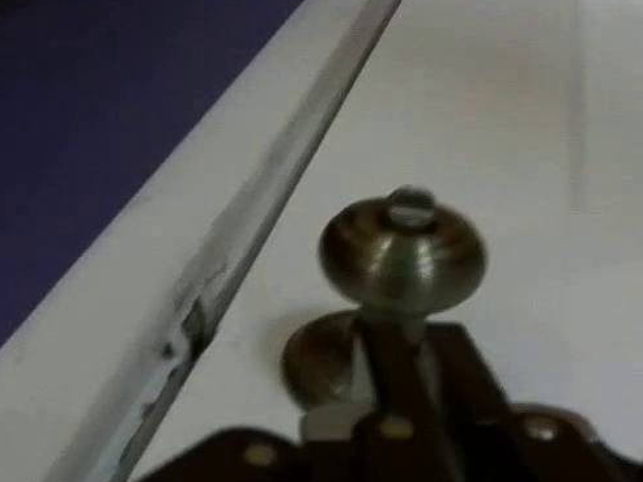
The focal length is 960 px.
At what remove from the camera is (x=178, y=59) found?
54.3cm

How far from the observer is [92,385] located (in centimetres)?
27.6

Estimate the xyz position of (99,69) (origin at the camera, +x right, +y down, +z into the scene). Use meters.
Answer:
(-0.122, -0.094, 0.522)

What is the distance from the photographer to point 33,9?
0.592 m

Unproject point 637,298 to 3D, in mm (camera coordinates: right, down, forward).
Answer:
(126, 24, 400)

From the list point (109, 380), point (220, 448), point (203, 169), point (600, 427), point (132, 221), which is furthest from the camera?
point (203, 169)

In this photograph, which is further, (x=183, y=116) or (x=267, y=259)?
(x=183, y=116)

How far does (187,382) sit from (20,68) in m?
0.269

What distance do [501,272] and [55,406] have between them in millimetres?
207

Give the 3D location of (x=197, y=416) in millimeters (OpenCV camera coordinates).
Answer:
(-40, 56, 301)

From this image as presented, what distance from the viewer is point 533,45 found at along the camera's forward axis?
25.96 inches

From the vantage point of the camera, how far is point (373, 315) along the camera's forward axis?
0.300m

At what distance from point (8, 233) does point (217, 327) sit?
0.096 meters

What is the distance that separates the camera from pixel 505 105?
564 mm

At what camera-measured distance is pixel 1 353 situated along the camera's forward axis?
284 mm

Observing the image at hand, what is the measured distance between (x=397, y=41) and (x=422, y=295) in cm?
36.9

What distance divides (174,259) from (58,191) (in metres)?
0.093

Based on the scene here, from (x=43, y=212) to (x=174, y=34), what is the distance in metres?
0.218

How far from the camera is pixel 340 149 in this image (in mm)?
487

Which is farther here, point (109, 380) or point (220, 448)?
point (109, 380)

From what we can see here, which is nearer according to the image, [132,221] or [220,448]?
[220,448]

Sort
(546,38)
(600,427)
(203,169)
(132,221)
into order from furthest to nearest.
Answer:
(546,38) → (203,169) → (132,221) → (600,427)

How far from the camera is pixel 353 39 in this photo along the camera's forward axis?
0.586m
